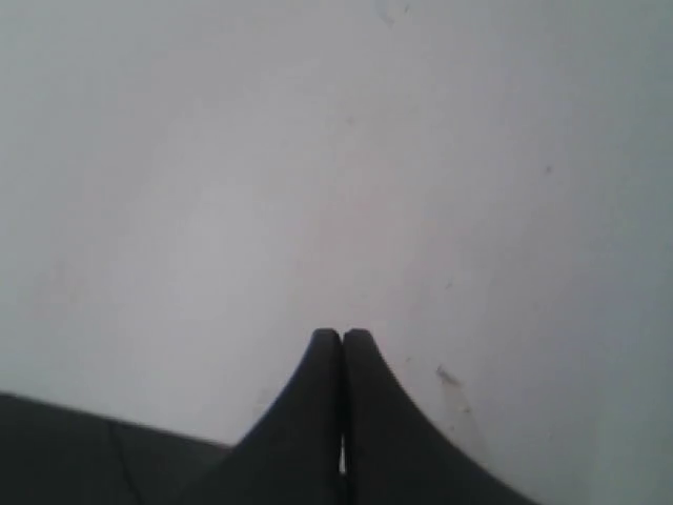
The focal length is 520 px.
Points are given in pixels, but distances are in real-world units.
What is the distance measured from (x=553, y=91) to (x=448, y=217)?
0.113 meters

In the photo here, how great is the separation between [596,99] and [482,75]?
76mm

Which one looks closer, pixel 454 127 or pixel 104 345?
pixel 104 345

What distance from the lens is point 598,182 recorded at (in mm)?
330

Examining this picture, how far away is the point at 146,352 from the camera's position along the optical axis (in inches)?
12.36

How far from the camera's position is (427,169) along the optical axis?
33.5cm

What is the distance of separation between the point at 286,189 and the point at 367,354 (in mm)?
241

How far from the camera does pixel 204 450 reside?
30.1cm

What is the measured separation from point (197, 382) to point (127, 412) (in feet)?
0.142

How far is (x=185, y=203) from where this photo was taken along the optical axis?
0.335m

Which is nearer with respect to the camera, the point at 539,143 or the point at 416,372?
the point at 416,372

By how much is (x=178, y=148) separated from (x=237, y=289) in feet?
0.339

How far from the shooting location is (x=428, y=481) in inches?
2.49

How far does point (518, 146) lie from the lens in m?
0.337

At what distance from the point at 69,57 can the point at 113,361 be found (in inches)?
8.26

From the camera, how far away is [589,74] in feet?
1.142

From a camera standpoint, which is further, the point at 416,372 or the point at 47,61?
the point at 47,61

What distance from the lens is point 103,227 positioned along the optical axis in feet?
1.090

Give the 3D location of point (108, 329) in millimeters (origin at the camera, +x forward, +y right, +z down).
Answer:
(318, -137, 61)

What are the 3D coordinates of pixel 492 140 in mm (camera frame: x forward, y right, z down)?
(339, 103, -58)

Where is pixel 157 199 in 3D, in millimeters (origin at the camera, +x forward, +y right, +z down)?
(336, -115, -19)
